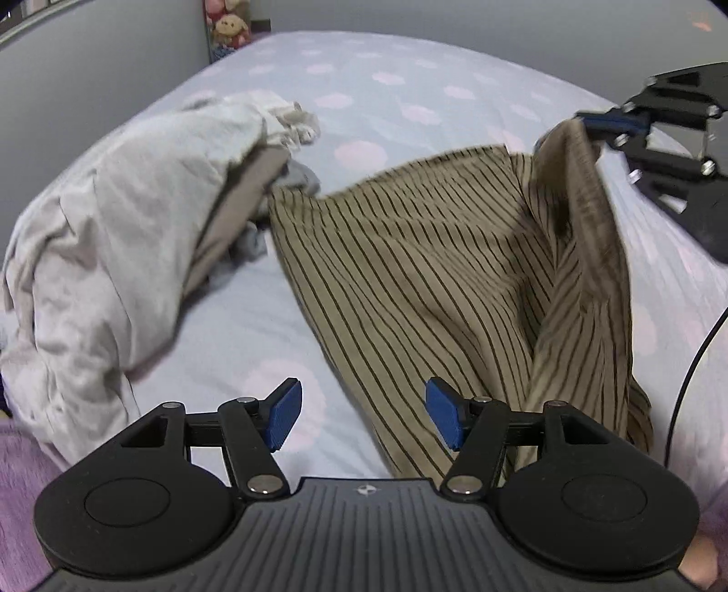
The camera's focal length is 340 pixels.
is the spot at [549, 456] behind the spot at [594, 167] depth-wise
No.
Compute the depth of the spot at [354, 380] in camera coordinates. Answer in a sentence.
The spot at [354, 380] is at a depth of 24.1 centimeters.
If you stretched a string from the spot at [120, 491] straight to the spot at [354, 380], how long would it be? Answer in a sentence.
The straight-line distance between the spot at [120, 491] and the spot at [354, 380] is 20.1 centimeters.
